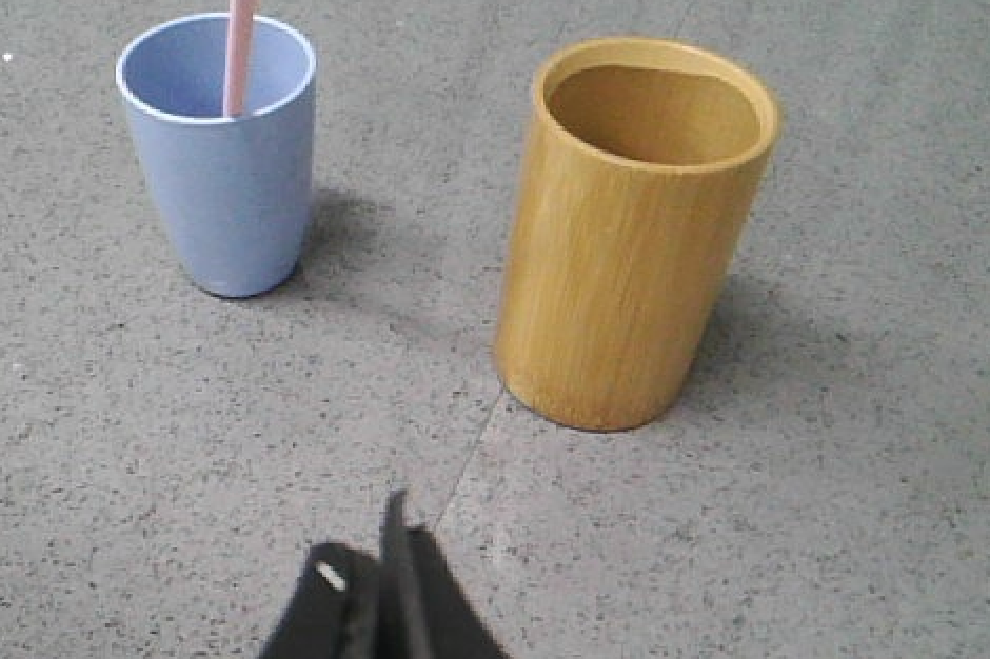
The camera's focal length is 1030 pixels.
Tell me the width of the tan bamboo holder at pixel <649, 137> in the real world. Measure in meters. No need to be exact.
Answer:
About 0.07 m.
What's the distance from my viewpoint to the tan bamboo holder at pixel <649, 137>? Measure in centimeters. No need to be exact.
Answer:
40 cm.
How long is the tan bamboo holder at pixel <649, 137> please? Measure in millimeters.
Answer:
It's about 149 mm long.
